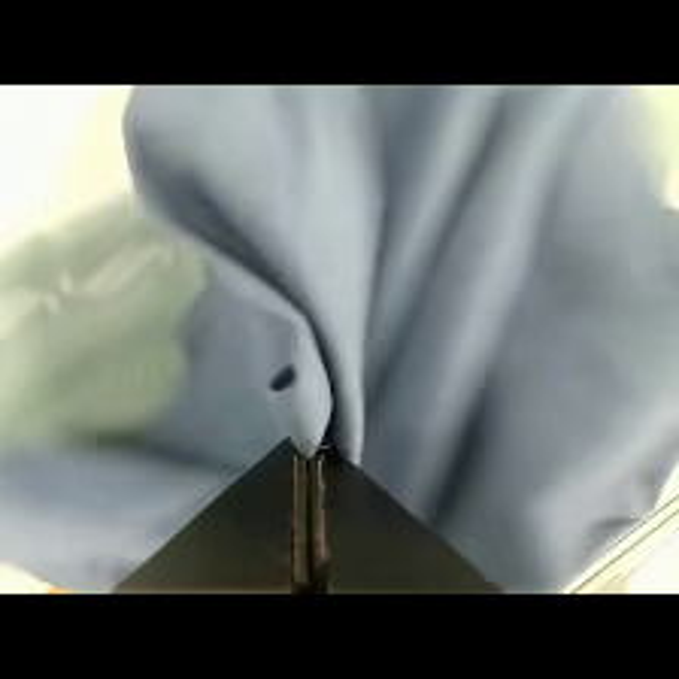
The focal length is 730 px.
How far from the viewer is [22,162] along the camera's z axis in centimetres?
19.0

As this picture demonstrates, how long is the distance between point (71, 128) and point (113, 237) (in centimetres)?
3.2

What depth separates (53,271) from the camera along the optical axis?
0.21 metres

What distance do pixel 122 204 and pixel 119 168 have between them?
0.034ft

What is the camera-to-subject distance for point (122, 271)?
215mm

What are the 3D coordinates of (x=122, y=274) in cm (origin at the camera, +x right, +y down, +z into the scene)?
(-5.7, -2.3, 21.6)

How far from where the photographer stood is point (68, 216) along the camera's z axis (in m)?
0.20

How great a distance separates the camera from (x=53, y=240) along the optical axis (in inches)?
7.97

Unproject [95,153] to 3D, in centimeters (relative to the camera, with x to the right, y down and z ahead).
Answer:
(-6.0, -5.4, 19.8)

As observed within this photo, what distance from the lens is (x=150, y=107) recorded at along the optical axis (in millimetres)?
197

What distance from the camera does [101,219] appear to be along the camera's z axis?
0.679 feet

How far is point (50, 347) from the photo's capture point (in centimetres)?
21.5

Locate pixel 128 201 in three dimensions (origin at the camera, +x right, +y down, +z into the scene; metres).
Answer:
(-0.054, -0.043, 0.209)

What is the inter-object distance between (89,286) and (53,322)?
0.01 metres

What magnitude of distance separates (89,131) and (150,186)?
0.071 feet

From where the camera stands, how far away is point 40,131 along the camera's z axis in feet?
0.62

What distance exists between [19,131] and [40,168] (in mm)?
11
